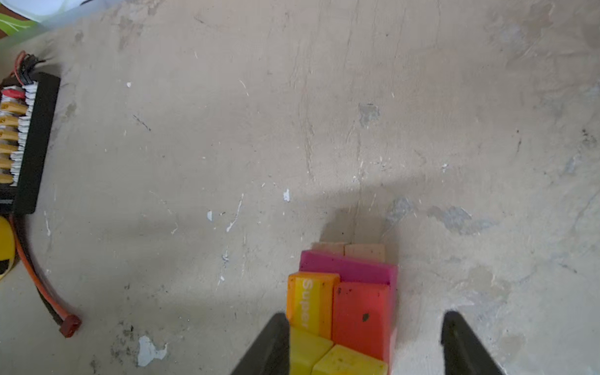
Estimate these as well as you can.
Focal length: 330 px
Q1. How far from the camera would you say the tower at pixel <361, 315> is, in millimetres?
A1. 183 millimetres.

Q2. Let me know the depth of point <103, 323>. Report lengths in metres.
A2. 0.336 metres.

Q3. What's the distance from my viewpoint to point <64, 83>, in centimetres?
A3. 40.8 centimetres.

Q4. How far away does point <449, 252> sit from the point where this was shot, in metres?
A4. 0.204 metres.

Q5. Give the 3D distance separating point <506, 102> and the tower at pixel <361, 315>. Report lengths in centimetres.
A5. 15.3 centimetres.

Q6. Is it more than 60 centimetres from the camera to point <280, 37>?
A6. No.

